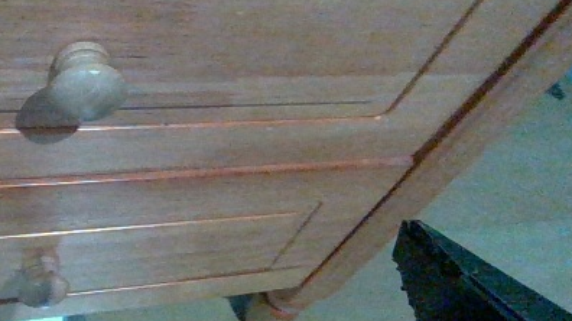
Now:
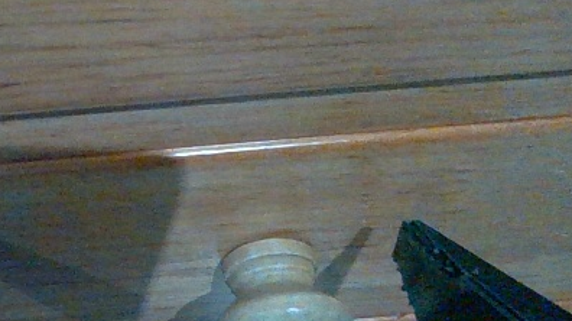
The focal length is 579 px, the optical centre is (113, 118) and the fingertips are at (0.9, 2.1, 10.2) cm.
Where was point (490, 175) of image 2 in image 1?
[204, 10]
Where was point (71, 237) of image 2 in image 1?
out of view
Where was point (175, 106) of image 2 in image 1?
out of view
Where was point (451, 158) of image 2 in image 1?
out of view
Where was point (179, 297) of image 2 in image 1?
[26, 89]
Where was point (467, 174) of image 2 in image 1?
[193, 8]
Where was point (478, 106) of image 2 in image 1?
out of view
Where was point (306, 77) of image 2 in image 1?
out of view
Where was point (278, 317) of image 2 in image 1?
[84, 74]
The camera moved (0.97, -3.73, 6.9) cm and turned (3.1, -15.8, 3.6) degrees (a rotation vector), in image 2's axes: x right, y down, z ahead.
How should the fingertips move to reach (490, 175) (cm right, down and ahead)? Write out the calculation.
Match in image 1: (204, 10)
Lens distortion: small
With the camera's turn undone = (204, 10) rotated by (-3.1, 15.8, -3.6) degrees = (371, 23)
Shift in y = 23 - 175 = -152 px
Pixels from centre = 23 - 118 = -95 px
Depth = (focal length * move down - pixels from centre * move ahead) / shift = (579 * (-3.73) - (-95) * 6.9) / (-152) = (-2159.67 - (-655.5)) / (-152) = -1504.17 / (-152) = 9.9 cm
Right of the camera = (x - centre x) * depth / focal length = (490 - 113) * 9.9 / 579 = 6.4 cm
Down from the camera = (y - centre y) * depth / focal length = (175 - 118) * 9.9 / 579 = 1.0 cm
From the fingertips = (right, down, depth) - fingertips = (6.4, 1.0, 9.9) - (0.9, 2.1, 10.2) = (5.5, -1.1, -0.3) cm
Between the fingers? no
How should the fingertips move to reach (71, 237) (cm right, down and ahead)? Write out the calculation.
Match in image 1: out of view, so can't triangulate
Estimated depth: about 10.5 cm
Right of the camera = (x - centre x) * depth / focal length = (71 - 113) * 10.5 / 579 = -0.8 cm
Down from the camera = (y - centre y) * depth / focal length = (237 - 118) * 10.5 / 579 = 2.2 cm
From the fingertips = (right, down, depth) - fingertips = (-0.8, 2.2, 10.5) - (0.9, 2.1, 10.2) = (-1.7, 0.1, 0.3) cm
Between the fingers? yes
